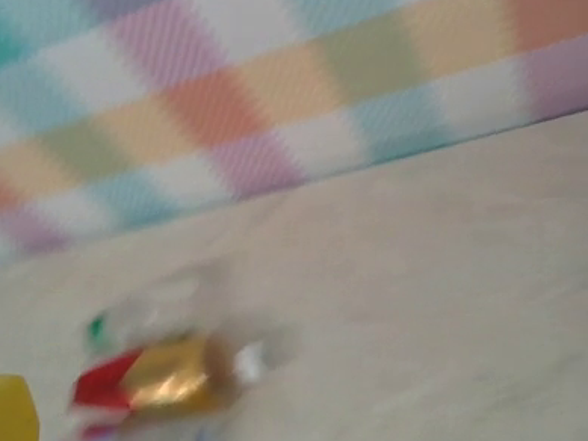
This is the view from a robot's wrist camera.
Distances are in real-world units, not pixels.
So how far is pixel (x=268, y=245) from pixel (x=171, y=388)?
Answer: 19.3 centimeters
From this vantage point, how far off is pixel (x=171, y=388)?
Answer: 51.2 centimeters
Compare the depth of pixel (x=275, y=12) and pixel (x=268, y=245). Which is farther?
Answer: Pixel (x=268, y=245)
